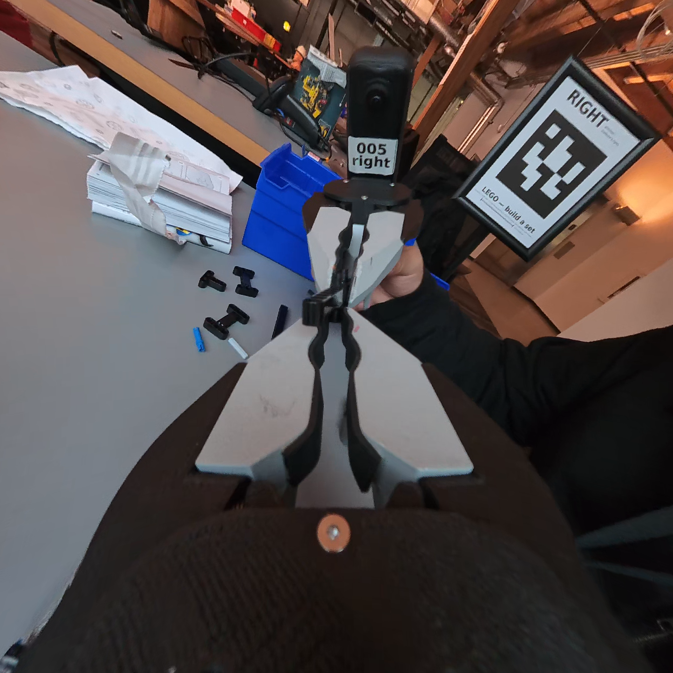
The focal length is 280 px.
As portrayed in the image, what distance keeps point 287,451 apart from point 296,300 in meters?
0.30

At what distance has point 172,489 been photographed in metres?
0.06

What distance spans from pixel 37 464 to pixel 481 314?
407.9 centimetres

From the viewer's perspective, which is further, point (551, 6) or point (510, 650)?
point (551, 6)

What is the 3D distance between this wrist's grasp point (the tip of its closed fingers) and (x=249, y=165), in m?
0.50

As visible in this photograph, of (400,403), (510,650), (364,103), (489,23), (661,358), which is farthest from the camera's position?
(489,23)

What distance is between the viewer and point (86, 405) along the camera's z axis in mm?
165

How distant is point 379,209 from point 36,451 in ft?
0.83

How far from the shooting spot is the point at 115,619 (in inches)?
1.60

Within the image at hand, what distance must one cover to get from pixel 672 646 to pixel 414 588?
1.050 ft

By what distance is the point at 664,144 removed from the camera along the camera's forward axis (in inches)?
165.75

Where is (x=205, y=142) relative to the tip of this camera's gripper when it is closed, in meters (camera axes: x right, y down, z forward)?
(-0.231, -0.327, 0.346)

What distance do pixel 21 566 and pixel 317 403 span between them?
0.491 ft

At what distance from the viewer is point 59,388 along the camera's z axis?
0.16 meters

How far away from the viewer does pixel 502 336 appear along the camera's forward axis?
3.41 m

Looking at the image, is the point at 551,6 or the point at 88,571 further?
the point at 551,6

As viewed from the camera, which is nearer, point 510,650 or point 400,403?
point 510,650

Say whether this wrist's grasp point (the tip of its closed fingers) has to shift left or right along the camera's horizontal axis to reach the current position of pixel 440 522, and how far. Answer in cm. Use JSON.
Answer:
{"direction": "right", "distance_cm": 1.9}

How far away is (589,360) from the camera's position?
1.121 feet

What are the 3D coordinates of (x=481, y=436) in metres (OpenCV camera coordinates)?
(0.036, 0.025, 0.071)

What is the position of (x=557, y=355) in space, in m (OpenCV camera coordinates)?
(0.288, 0.024, 0.368)

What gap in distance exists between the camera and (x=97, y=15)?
48.4 cm

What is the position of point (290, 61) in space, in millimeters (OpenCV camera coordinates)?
(-714, -4236, 4344)

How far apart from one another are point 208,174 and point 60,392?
34.0cm

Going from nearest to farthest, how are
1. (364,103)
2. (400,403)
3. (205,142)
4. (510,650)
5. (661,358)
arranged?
(510,650) → (400,403) → (364,103) → (661,358) → (205,142)

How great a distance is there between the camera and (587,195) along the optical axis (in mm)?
620

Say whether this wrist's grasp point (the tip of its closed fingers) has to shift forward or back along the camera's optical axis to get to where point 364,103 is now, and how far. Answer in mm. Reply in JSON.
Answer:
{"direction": "forward", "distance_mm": 48}
